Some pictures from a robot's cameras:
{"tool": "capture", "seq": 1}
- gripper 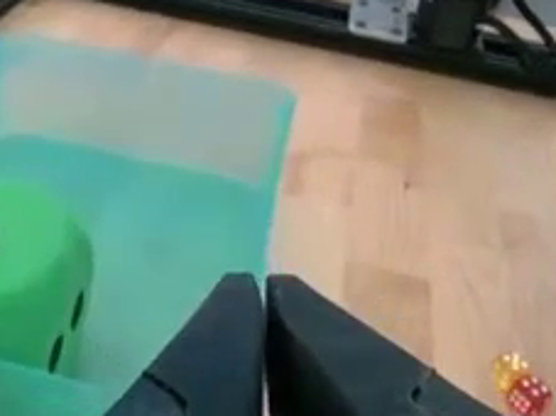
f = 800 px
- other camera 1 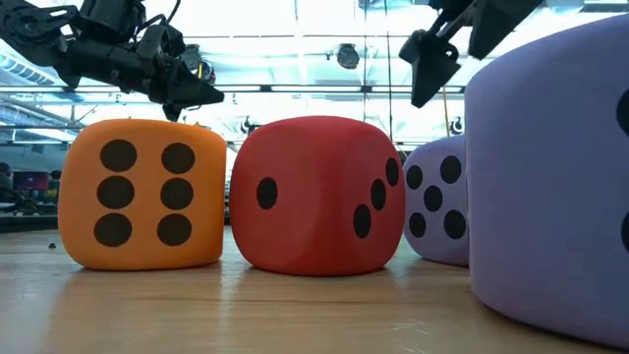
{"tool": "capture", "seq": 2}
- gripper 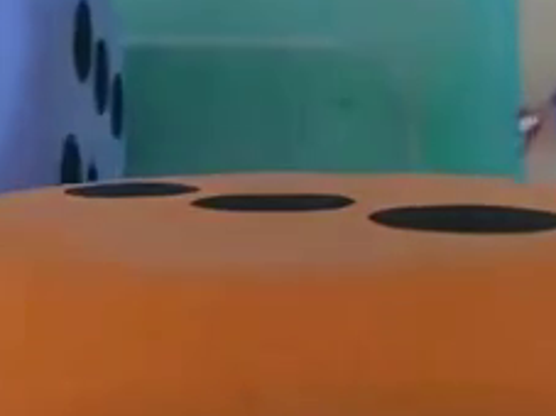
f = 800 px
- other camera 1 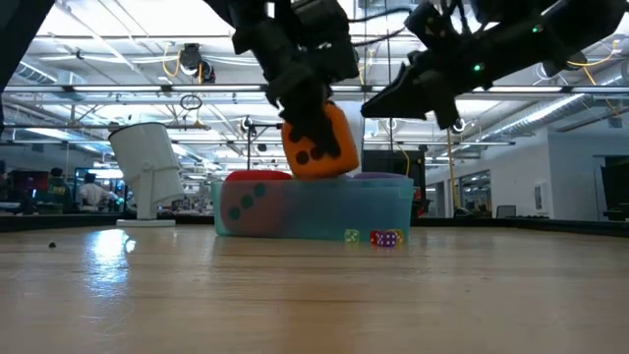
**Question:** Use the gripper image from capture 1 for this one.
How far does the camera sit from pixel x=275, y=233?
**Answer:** 0.455 metres

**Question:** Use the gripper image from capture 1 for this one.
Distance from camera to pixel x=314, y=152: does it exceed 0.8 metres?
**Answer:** no

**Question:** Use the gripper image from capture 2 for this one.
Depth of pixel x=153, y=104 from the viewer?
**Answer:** 0.211 metres

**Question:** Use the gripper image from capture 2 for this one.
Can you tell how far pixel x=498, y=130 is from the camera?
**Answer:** 0.212 metres

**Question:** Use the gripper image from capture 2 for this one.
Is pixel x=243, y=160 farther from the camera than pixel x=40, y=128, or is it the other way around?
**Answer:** pixel x=243, y=160

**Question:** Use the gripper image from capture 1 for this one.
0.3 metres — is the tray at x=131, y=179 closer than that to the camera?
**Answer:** no

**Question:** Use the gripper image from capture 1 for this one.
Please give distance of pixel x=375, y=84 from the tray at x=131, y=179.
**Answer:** 0.252 metres

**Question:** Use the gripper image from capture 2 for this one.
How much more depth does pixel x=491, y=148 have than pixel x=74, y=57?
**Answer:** 0.063 metres

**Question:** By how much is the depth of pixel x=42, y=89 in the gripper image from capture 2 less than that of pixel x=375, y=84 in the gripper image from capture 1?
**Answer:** 0.505 metres

